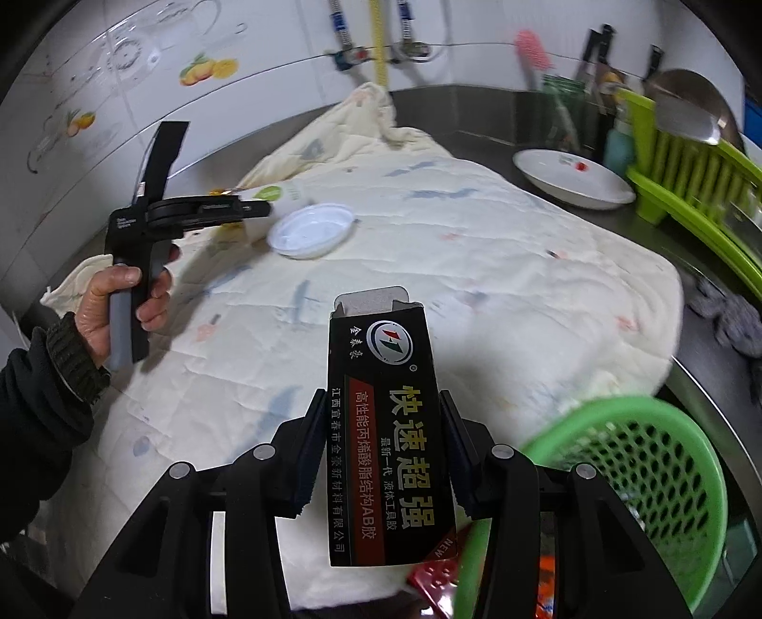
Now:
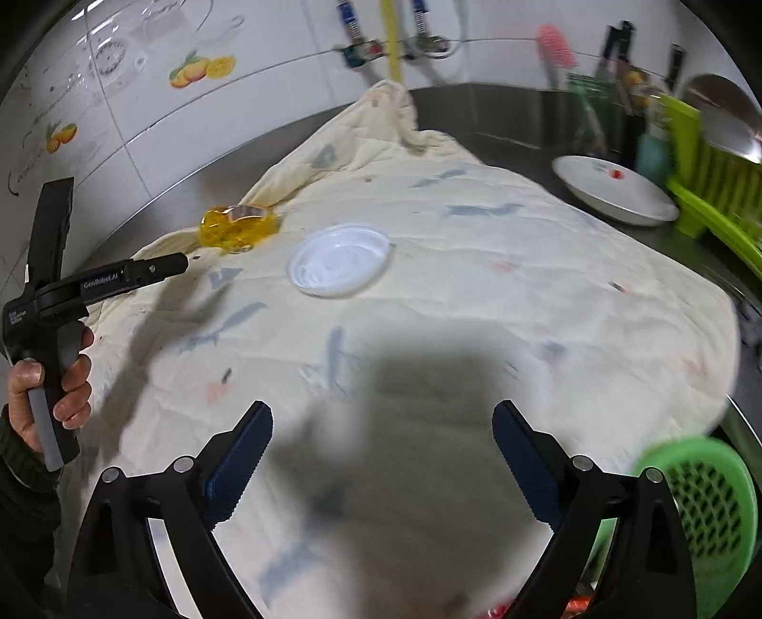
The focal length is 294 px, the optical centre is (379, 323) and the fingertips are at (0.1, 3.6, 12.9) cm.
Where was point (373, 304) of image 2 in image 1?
[335, 263]
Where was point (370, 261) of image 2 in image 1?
[337, 232]
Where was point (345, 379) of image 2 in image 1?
[307, 317]
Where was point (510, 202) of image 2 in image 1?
[468, 188]
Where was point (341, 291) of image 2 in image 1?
[310, 254]
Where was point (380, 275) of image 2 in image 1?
[344, 243]
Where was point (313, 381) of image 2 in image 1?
[282, 319]
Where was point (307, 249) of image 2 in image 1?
[289, 224]
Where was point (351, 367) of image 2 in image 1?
[312, 308]
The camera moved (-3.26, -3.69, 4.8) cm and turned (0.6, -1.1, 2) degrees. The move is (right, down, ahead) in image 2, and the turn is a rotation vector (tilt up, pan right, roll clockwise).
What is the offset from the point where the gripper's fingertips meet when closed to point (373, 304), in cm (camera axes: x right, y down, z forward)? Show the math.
Same point in image 1: (335, 263)
Lens distortion: small
Without the rotation = (335, 263) rotated by (-0.6, 1.1, -2) degrees = (339, 268)
Disparity in y = 268 - 304 = -36 px
Pixels from centre = 268 - 323 = -55 px
Depth = (focal length · move down - pixels from centre · move ahead) / disparity = (294 · (-3.69) - (-55) · 4.8) / (-36) = (-1084.86 - (-264)) / (-36) = -820.86 / (-36) = 22.8 cm
Right of the camera = (x - centre x) · depth / focal length = (373 - 379) · 22.8 / 294 = -0.5 cm
Down from the camera = (y - centre y) · depth / focal length = (304 - 323) · 22.8 / 294 = -1.5 cm
From the fingertips = (right, down, depth) - fingertips = (-0.5, -1.5, 22.8) - (0.1, 3.6, 12.9) = (-0.6, -5.1, 9.9) cm
Between the fingers? no
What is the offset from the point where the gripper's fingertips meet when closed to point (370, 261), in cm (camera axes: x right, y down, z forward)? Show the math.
Same point in image 1: (337, 232)
Lens distortion: too large to triangulate
Depth by eye ≈ 25.5 cm
Right of the camera = (x - centre x) · depth / focal length = (370 - 379) · 25.5 / 294 = -0.8 cm
Down from the camera = (y - centre y) · depth / focal length = (261 - 323) · 25.5 / 294 = -5.4 cm
From the fingertips = (right, down, depth) - fingertips = (-0.8, -5.4, 25.5) - (0.1, 3.6, 12.9) = (-0.9, -9.0, 12.6) cm
Between the fingers? no
